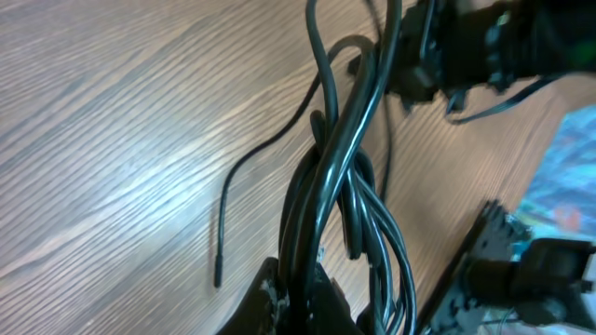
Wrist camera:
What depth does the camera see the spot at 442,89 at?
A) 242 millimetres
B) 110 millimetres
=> A) 242 millimetres
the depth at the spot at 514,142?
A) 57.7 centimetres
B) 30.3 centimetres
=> A) 57.7 centimetres
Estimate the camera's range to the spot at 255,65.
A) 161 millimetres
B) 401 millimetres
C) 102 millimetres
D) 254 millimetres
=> B) 401 millimetres
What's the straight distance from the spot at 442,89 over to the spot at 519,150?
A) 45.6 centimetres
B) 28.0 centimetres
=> A) 45.6 centimetres
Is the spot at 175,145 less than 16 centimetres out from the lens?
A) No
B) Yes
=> A) No
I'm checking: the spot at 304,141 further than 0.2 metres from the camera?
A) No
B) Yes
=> B) Yes
